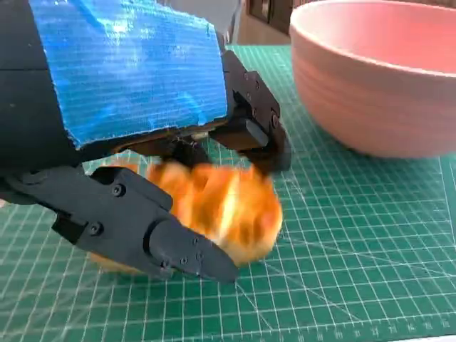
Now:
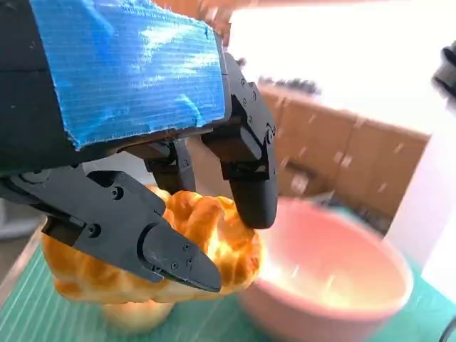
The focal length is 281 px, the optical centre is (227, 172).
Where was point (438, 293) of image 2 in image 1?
out of view
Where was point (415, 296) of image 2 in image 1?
out of view
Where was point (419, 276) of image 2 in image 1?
out of view
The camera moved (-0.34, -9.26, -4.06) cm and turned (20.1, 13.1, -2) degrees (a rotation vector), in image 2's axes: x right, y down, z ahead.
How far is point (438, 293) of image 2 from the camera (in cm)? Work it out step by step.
Match in image 1: out of view, so can't triangulate
Estimated depth ≈ 39.9 cm
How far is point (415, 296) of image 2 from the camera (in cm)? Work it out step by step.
Match in image 1: out of view, so can't triangulate
Estimated depth ≈ 38.4 cm
